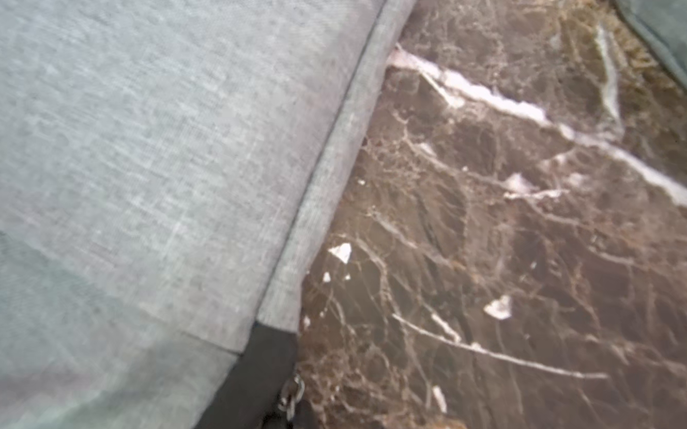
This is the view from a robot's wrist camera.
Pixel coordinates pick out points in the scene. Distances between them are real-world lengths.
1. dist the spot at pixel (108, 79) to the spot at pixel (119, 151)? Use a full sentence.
The spot at pixel (108, 79) and the spot at pixel (119, 151) are 0.7 in apart.
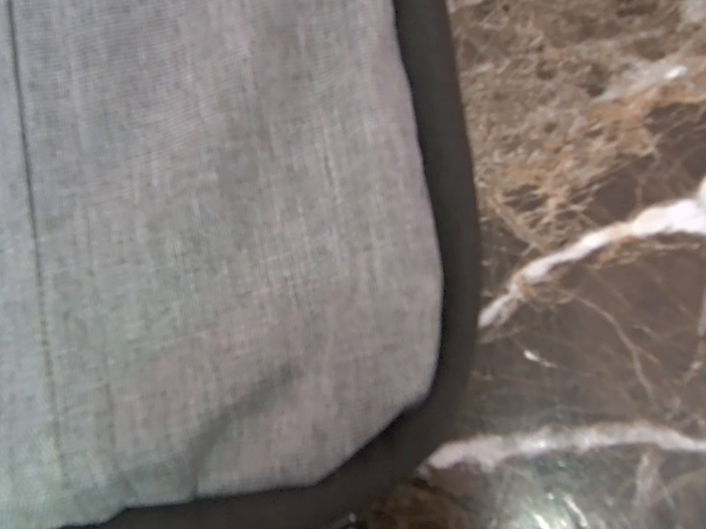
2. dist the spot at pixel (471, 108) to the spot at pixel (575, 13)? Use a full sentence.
The spot at pixel (471, 108) and the spot at pixel (575, 13) are 1.3 in apart.
